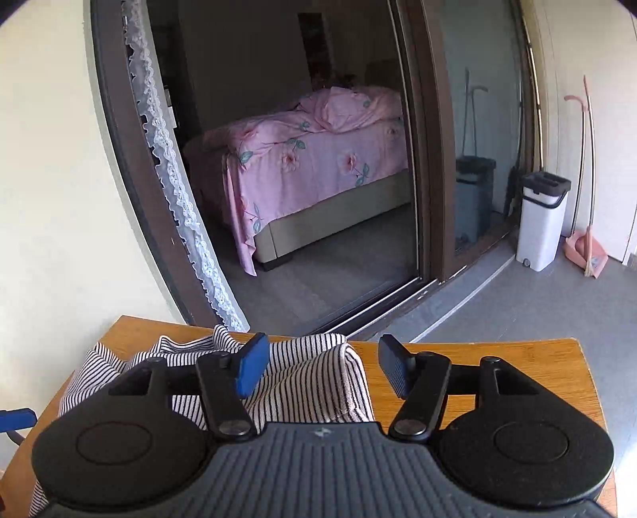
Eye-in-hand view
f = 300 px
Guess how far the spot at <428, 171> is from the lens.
approx. 83.8 cm
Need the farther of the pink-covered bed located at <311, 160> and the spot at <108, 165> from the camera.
the pink-covered bed located at <311, 160>
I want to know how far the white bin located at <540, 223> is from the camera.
approx. 94.1 cm
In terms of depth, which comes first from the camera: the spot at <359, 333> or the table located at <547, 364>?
the table located at <547, 364>
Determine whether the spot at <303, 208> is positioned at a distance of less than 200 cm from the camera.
yes
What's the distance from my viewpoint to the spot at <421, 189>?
approx. 87.8 cm
